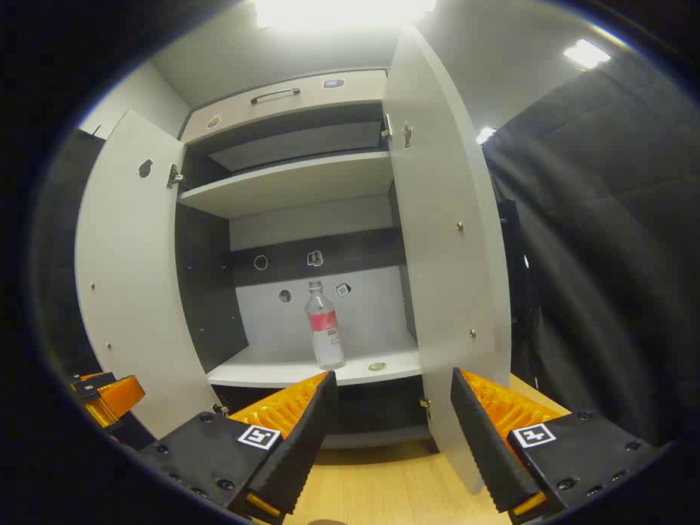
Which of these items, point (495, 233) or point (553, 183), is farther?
point (553, 183)

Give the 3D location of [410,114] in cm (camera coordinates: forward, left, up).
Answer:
(25.6, -6.8, 22.2)

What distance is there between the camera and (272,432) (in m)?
0.068

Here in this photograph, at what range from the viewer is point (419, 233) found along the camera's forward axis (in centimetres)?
31.2

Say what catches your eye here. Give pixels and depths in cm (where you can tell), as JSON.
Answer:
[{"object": "bottle", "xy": [324, 331], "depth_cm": 48.8}, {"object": "small disc", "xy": [377, 366], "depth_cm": 46.7}, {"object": "wooden bench", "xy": [393, 486]}, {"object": "open cabinet", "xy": [287, 183], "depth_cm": 51.4}]

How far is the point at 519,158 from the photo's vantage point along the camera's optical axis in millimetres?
822

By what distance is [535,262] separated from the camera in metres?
0.800

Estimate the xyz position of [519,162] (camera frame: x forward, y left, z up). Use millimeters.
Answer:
(826, -752, 545)

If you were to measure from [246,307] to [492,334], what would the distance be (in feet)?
2.480

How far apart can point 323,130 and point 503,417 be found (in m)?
0.651

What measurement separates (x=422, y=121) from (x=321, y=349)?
0.497m

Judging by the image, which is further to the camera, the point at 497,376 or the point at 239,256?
the point at 239,256

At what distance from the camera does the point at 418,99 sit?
8.48 inches

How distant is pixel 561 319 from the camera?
63.6 cm

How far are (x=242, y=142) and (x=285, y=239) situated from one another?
359 mm

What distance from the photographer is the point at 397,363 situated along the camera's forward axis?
47.0cm

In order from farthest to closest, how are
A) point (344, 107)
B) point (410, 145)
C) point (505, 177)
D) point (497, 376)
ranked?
point (505, 177) → point (344, 107) → point (410, 145) → point (497, 376)

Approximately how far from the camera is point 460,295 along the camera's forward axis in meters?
0.201
